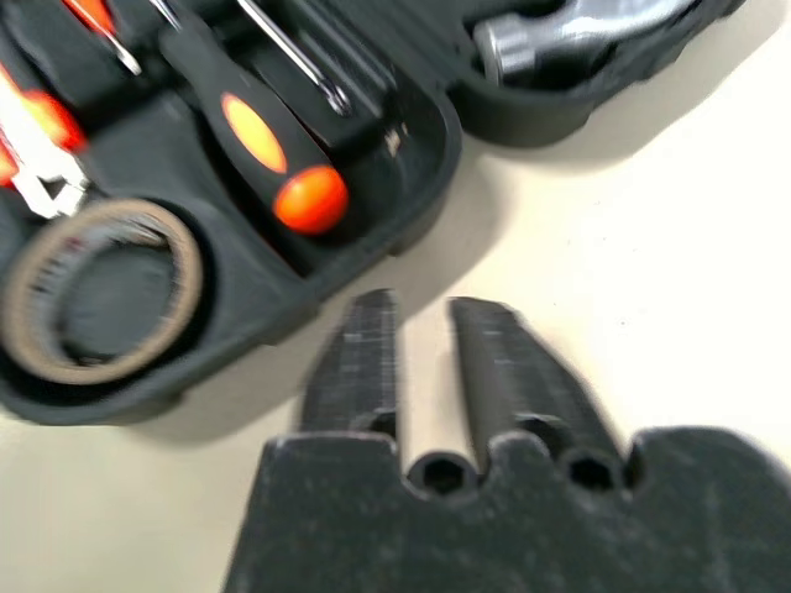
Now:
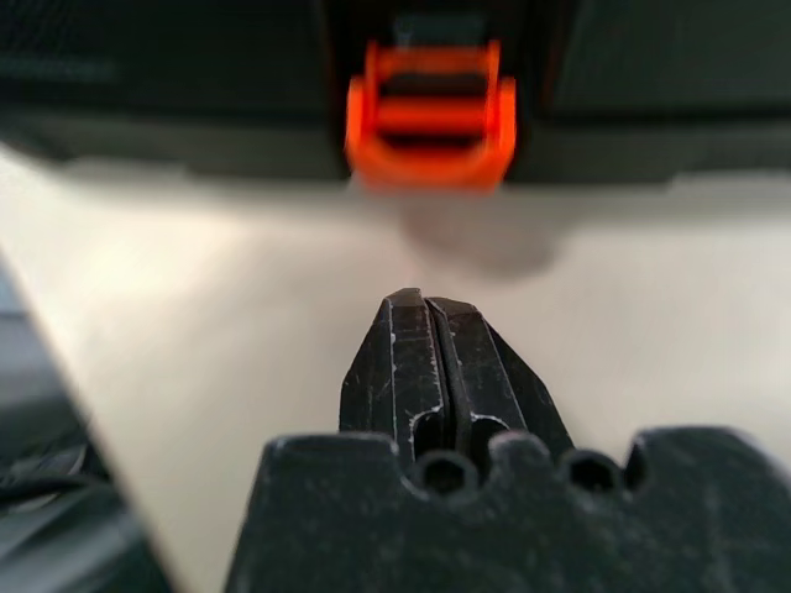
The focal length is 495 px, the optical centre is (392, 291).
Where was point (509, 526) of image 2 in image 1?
on the gripper
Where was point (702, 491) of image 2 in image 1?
on the gripper
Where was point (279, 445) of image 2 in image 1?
on the gripper
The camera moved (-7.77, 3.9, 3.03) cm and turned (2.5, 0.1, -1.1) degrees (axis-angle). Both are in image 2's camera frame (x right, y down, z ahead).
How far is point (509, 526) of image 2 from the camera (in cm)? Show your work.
Same point in image 1: it moves with the camera, so can't triangulate
Depth ≈ 5.2 cm
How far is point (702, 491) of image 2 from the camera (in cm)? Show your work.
Same point in image 1: it moves with the camera, so can't triangulate
Depth ≈ 5.6 cm
